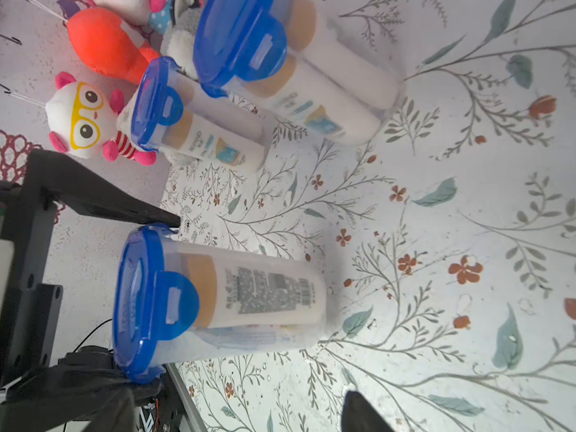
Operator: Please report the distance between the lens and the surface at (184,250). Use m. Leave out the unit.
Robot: 0.178
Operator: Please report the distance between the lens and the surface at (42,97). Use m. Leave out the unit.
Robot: 0.528
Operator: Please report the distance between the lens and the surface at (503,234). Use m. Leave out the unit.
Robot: 0.205
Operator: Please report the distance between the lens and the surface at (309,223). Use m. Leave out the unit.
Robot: 0.317
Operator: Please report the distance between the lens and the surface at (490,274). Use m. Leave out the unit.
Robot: 0.205
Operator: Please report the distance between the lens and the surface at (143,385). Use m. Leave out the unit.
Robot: 0.166
